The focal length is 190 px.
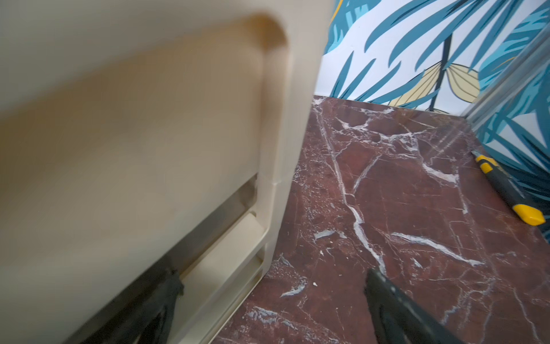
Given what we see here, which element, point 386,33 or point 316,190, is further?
point 386,33

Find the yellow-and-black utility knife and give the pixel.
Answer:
(506, 190)

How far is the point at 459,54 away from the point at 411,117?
0.471 feet

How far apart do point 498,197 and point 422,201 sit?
5.93 inches

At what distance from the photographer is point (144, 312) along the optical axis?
0.232ft

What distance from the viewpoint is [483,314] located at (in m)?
0.248

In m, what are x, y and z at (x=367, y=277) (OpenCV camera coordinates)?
(0.047, 0.048, 0.092)

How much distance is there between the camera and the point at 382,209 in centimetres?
32.4

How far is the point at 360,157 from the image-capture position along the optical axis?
0.388 meters

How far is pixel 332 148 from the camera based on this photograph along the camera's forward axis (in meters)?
0.397

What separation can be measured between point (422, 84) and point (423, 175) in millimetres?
248

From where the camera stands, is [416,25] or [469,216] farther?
[416,25]

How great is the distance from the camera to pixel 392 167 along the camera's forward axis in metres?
0.379

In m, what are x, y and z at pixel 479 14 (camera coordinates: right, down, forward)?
(0.406, -0.279, 0.372)

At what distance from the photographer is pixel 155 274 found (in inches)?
3.65

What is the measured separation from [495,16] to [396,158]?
31.1cm

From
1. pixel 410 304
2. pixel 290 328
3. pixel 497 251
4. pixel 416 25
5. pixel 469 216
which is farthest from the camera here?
pixel 416 25

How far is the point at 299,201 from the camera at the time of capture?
1.061ft
